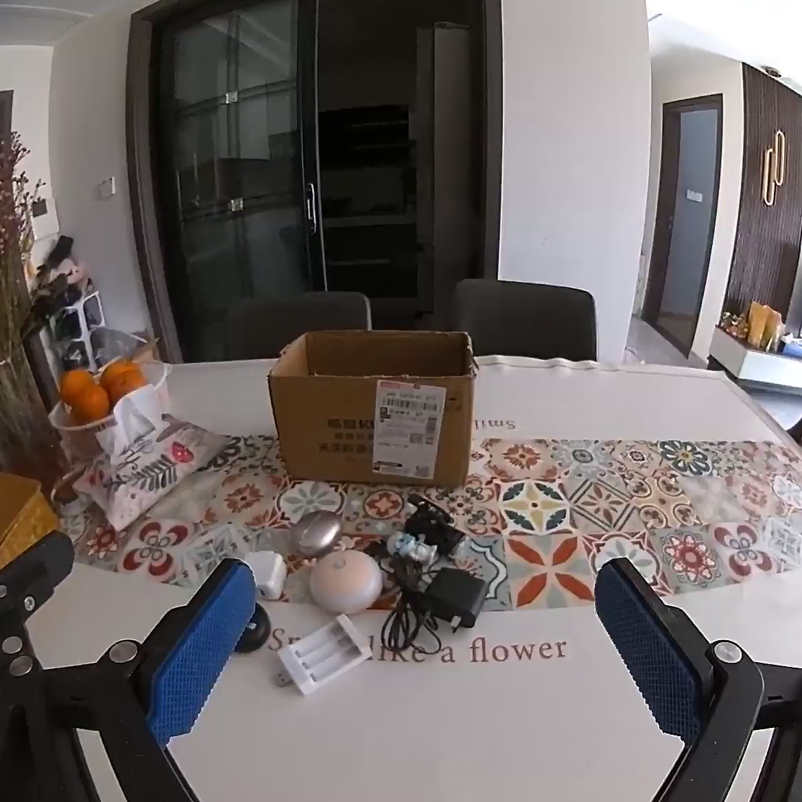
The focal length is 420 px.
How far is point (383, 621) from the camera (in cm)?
37.8
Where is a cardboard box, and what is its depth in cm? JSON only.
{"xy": [374, 407], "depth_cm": 47.0}
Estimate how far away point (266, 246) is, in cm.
159.5
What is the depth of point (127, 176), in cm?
124.7
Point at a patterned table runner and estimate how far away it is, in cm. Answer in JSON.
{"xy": [706, 513], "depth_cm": 47.8}
